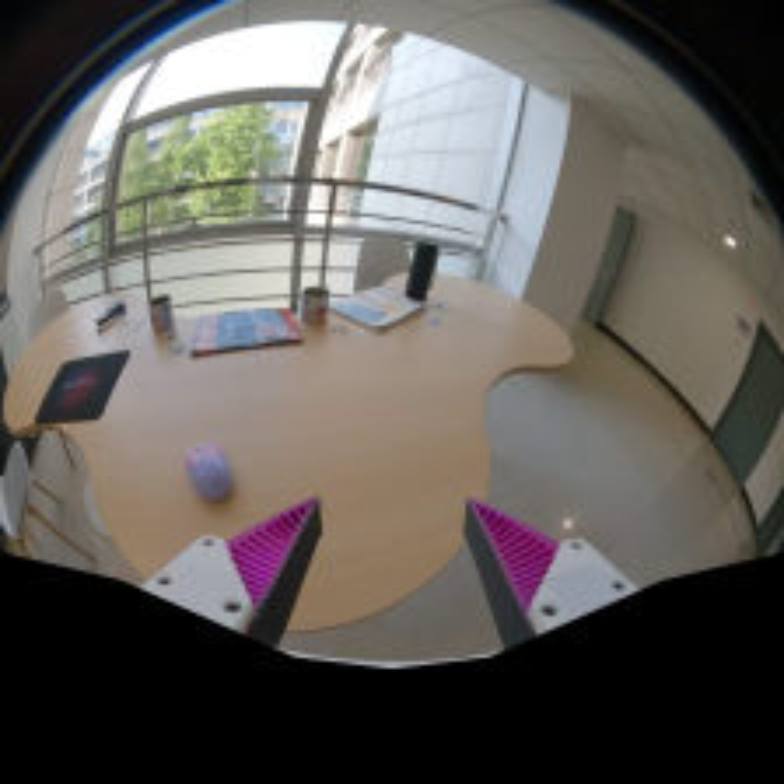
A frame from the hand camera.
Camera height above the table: 369 mm
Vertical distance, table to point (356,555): 0 mm
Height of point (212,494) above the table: 17 mm
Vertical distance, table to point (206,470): 38 mm
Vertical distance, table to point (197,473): 35 mm
